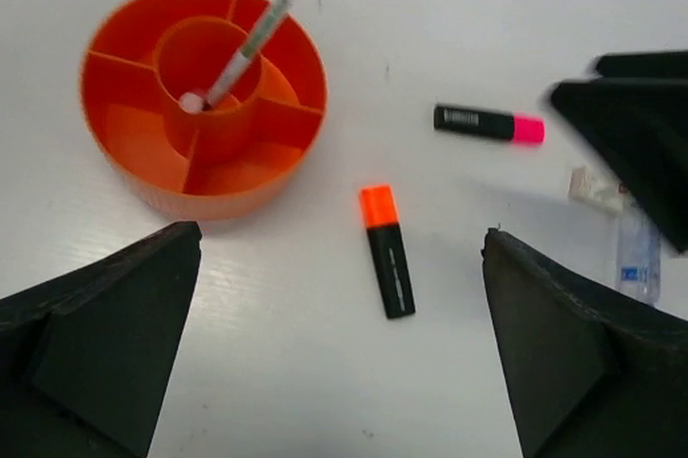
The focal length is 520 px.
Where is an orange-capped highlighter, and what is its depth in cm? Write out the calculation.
Pixel: (378, 201)
Edge pixels: (374, 187), (401, 316)
Size in the image = √((401 − 374)² + (316 − 187)²) = 132 px
True size ≈ 10.2 cm
Distance = focal length × true size / size in the image = 520 × 10.2 / 132 = 40.2 cm
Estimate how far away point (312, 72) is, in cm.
35.7
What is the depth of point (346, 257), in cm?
41.4
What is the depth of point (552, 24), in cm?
54.3
